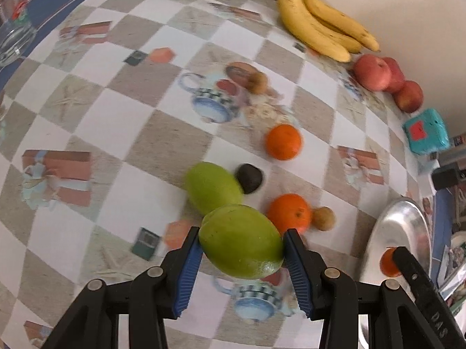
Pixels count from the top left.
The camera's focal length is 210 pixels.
The breadth of the green fruit at 240,240 is about 38 mm.
